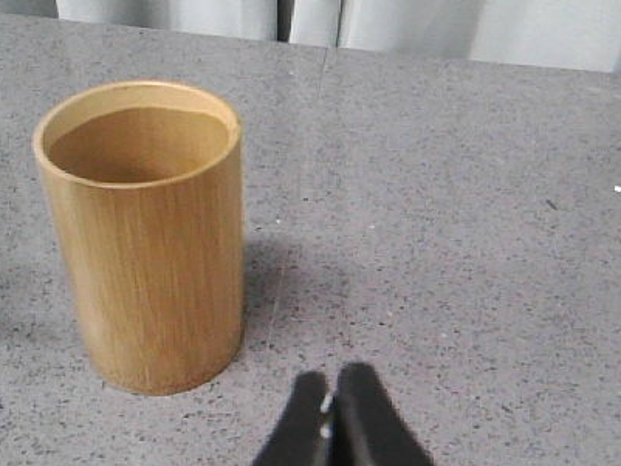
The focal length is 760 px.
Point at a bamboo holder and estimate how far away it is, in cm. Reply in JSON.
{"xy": [140, 157], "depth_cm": 35.9}
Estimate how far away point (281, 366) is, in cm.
38.5
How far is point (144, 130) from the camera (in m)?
0.35
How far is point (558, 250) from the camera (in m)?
0.47
